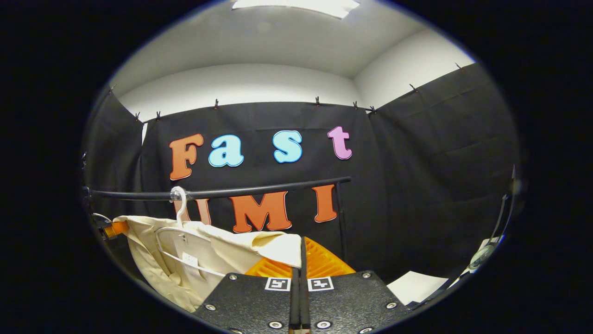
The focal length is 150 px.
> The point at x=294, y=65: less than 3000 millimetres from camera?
yes
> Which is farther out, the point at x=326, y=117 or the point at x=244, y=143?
the point at x=326, y=117
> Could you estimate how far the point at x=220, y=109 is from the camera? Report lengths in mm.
roughly 933 millimetres
